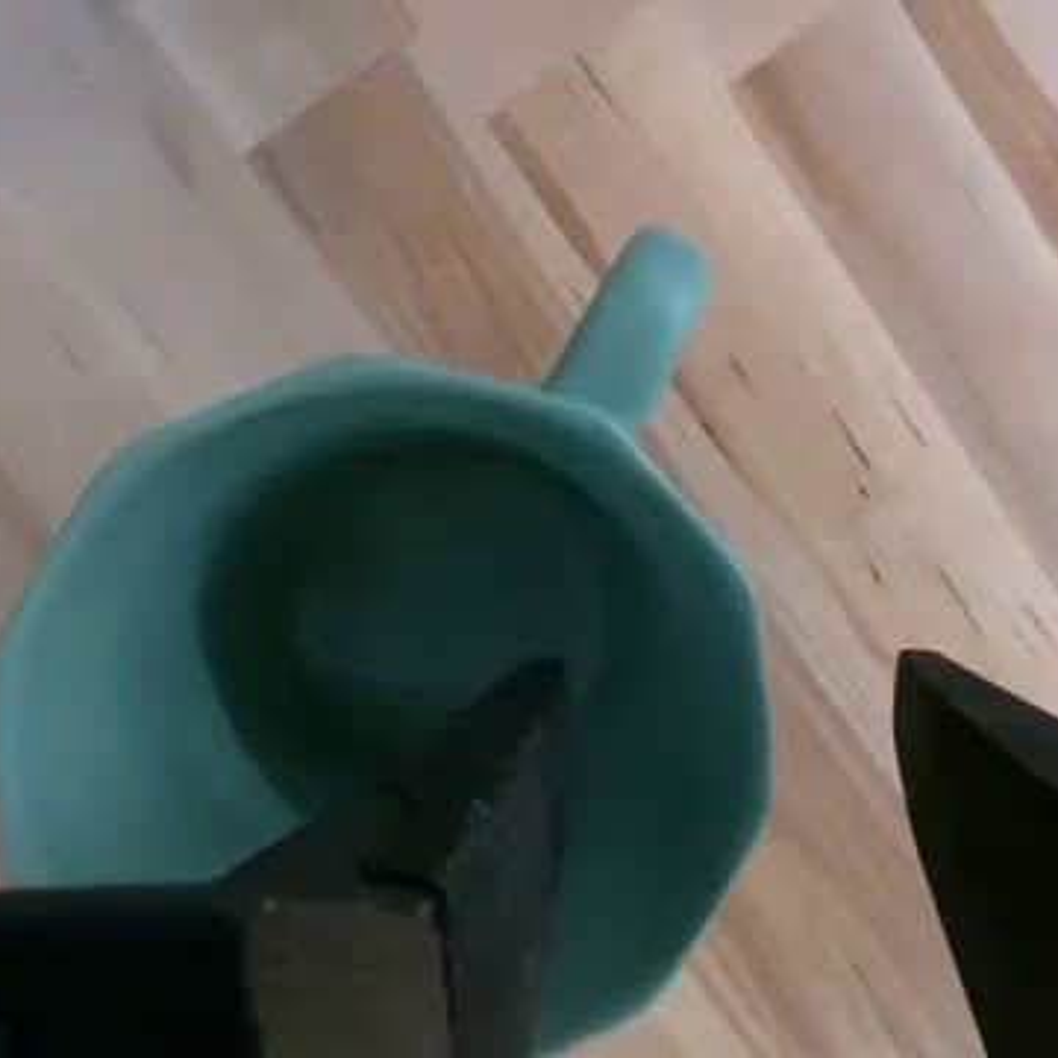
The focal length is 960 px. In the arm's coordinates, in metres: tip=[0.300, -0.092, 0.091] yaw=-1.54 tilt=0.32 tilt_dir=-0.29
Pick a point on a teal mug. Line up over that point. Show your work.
Teal mug: pixel (371, 648)
Going straight down, the gripper lands at: (735, 682)
Error right in the image: about -0.058 m
Error up in the image: about -0.010 m (measured parallel to the ground, though from here the point appears above the landing spot)
Image right, in the arm's axes = (cos(yaw), sin(yaw)) = (cos(-1.54), sin(-1.54)) = (0.031, -1.000)
Image up, in the arm's axes = (-sin(yaw), cos(yaw)) = (1.000, 0.031)
Move = error right * image right + error up * image up = -0.058 * (0.031, -1.000) + (-0.010) * (1.000, 0.031) = (-0.012, 0.058) m
Goal = tip + move = (0.300, -0.092) + (-0.012, 0.058) = (0.288, -0.034) m
Length of the move = sqrt((-0.012)^2 + 0.058^2) = 0.059 m
Lined up to begin with (within 0.02 m)? 0.059 >= 0.02, so no
